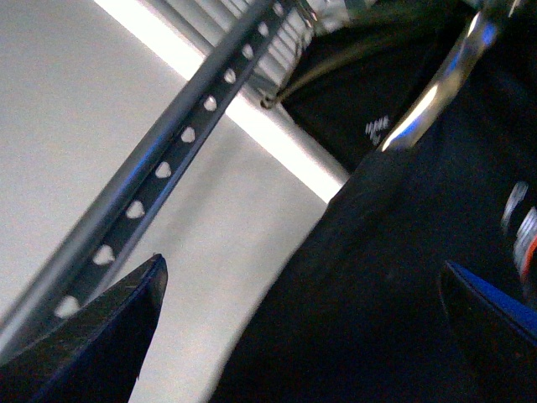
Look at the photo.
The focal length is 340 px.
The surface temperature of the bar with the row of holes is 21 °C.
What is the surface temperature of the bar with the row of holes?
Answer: The surface temperature of the bar is 21 °C.
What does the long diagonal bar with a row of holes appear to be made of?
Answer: Metal
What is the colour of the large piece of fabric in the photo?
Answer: Black or very dark
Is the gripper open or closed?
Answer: The gripper is open.
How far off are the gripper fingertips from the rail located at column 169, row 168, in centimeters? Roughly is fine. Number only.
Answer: 33
